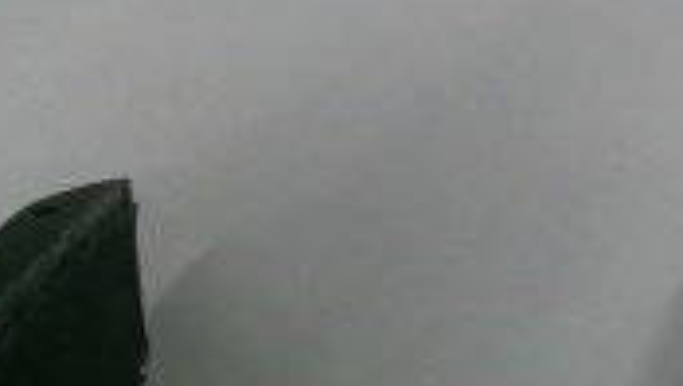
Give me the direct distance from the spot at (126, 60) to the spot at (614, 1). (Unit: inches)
Roughly 3.2 inches

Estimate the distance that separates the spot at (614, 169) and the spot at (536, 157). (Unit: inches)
Roughly 0.5 inches

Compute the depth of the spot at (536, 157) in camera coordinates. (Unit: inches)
Roughly 5.0 inches

